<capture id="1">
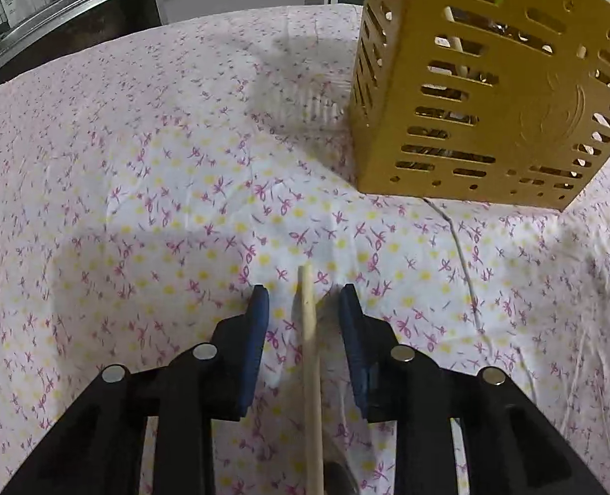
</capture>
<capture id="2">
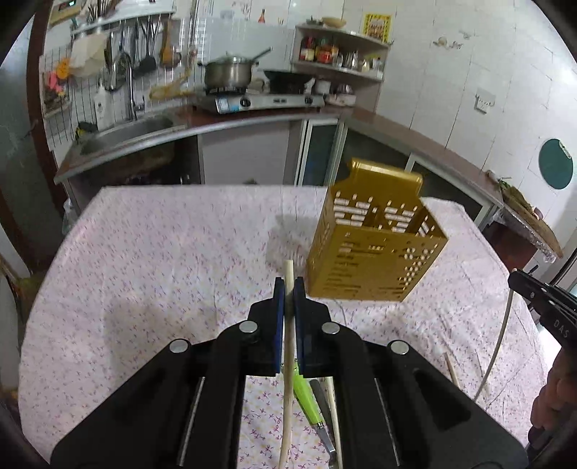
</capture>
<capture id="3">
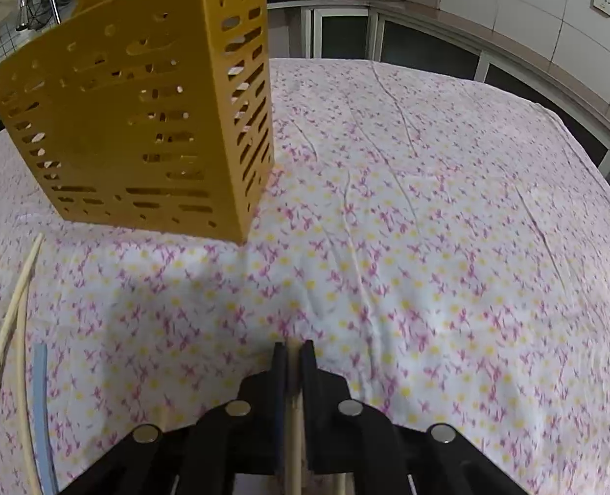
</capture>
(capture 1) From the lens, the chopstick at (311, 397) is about 0.10 metres away.
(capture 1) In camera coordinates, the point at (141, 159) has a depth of 0.15 metres.
